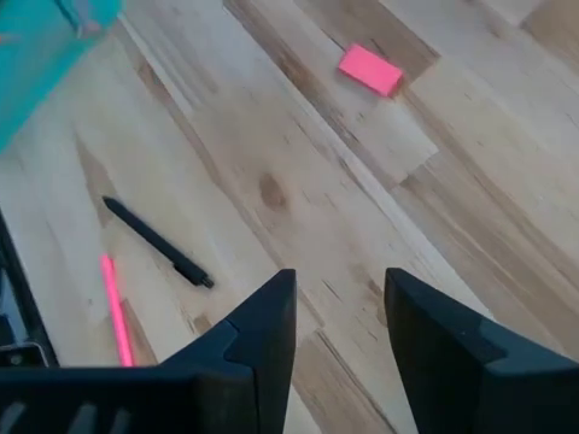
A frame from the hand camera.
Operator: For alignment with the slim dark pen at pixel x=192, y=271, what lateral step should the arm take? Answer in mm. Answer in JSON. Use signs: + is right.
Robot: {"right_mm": -101}
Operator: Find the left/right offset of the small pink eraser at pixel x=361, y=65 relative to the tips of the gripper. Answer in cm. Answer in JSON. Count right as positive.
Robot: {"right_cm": 2.7}
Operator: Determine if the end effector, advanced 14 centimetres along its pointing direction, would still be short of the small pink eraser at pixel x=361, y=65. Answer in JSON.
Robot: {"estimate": true}
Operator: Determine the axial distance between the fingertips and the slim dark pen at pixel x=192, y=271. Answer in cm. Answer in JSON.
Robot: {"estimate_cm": 17.2}
